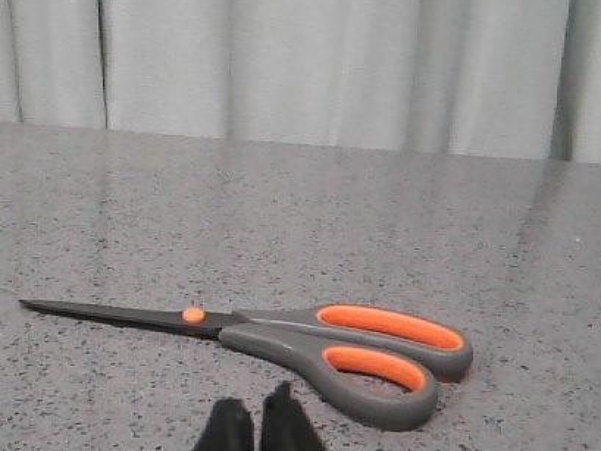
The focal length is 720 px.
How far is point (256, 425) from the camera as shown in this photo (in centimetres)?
24.2

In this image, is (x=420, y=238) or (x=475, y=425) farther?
(x=420, y=238)

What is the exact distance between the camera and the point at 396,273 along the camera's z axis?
405 mm

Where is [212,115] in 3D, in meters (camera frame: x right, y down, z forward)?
(-0.076, -0.094, 0.620)

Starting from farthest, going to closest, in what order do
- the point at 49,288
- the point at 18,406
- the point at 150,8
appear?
the point at 150,8 → the point at 49,288 → the point at 18,406

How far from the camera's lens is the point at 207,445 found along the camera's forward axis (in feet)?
0.307

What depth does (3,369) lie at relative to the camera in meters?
0.276

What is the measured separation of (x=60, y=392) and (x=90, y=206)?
7.92 inches

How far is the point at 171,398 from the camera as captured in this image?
10.67 inches

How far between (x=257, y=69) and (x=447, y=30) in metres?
0.166

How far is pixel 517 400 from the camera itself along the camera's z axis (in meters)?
0.300

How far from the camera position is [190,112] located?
0.615 m

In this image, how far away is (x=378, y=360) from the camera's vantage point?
0.978ft

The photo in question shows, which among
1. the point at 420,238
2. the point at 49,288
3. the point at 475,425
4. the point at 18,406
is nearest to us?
the point at 18,406

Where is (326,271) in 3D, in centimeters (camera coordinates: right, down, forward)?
(1.4, 2.5, 39.7)

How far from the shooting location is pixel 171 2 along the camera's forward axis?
0.578 metres

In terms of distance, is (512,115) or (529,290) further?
(512,115)

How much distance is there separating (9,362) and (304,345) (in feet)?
0.390

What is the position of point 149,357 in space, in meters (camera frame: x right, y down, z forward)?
(-0.063, 0.055, 0.296)

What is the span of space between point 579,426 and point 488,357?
0.052 m

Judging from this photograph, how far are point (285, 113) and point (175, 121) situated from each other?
0.098 m

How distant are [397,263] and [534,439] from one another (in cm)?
15.7

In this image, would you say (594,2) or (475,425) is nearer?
(475,425)
